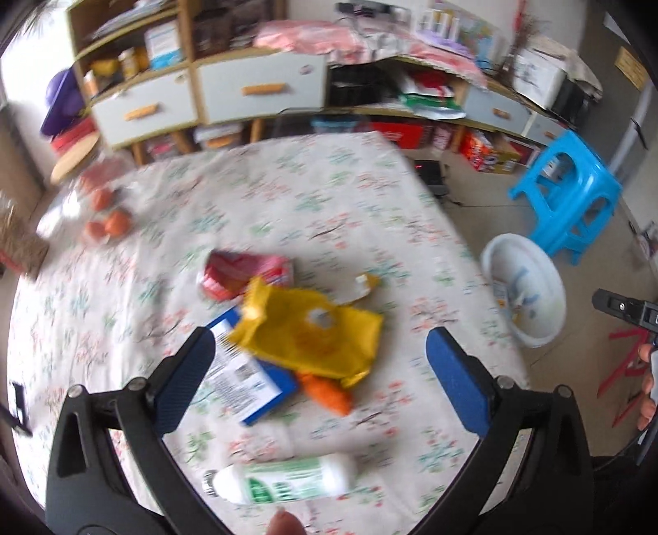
Which one's further back, the floral cloth at (288, 198) or the crumpled yellow wrapper at (306, 333)?
Options: the floral cloth | the crumpled yellow wrapper
Answer: the floral cloth
How far away from the viewer does the orange scrap at (329, 393) sit?
Options: 8.3 centimeters | 3.8 centimeters | 1.8 centimeters | 17.9 centimeters
Answer: 17.9 centimeters
Is the crushed red can at (230, 274) less than 38 centimeters from the camera?
Options: No | Yes
Answer: Yes
Please compare pixel (119, 278) and pixel (288, 326) and say which is nearer to the camera.
Options: pixel (288, 326) | pixel (119, 278)
Answer: pixel (288, 326)
Could you estimate how far the blue-and-white box at (247, 371) is from the camera?
Options: 9.6 centimeters | 18.0 centimeters
Answer: 18.0 centimeters
Is the gap between the camera and pixel (366, 190) smaller than 20 centimeters?
Options: No | Yes
Answer: No
checking depth order, pixel (135, 329) or pixel (401, 73) nearer the camera?
Options: pixel (135, 329) | pixel (401, 73)
Answer: pixel (135, 329)
